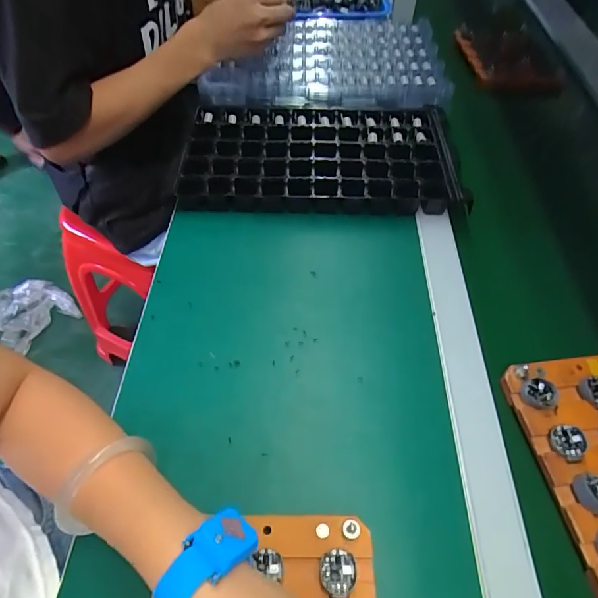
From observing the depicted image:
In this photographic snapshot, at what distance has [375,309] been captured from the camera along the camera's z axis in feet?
1.47

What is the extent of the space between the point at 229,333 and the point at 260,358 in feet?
0.14

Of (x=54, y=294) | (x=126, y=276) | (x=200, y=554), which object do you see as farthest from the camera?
(x=54, y=294)

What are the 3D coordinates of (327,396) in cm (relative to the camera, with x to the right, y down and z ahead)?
(2.6, 8.9, 39.7)

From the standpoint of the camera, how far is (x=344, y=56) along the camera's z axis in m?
0.68

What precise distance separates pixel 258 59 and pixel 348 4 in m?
0.29

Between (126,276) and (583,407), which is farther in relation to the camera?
(126,276)

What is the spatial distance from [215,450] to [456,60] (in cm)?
71.6

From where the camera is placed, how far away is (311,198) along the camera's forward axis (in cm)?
51.1

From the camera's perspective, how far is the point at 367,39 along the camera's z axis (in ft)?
2.30

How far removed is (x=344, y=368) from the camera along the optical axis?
1.345ft

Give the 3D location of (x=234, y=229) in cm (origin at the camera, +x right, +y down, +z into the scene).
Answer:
(-7.7, -8.3, 52.1)

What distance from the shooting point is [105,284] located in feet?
3.74

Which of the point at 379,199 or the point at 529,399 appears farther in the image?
the point at 379,199

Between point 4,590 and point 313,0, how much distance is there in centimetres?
95.8

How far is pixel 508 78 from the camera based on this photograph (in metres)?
0.74

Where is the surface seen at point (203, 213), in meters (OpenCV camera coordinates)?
(-0.117, -0.104, 0.531)

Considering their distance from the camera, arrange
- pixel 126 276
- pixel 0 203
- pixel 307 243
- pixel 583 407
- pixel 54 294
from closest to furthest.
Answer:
pixel 583 407, pixel 307 243, pixel 126 276, pixel 54 294, pixel 0 203

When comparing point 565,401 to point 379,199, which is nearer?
point 565,401

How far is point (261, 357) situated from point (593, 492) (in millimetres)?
290

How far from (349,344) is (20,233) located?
1.40m

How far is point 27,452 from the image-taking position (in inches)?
11.18

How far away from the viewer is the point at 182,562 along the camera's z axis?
0.23m
